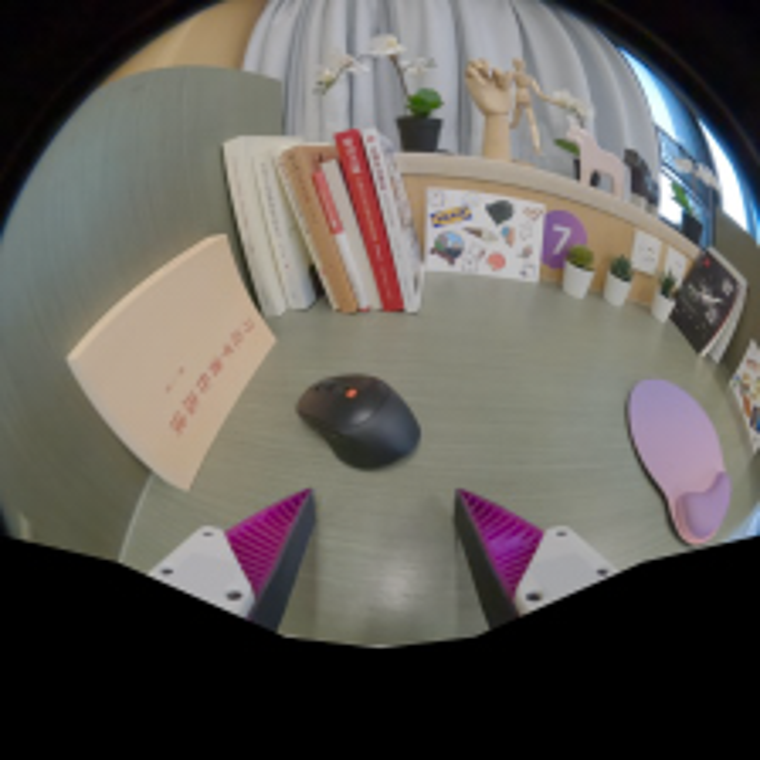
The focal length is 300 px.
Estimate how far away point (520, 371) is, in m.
0.296
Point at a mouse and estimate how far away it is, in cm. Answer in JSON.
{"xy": [368, 425], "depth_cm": 21.0}
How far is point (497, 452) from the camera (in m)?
0.225
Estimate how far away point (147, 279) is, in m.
0.190
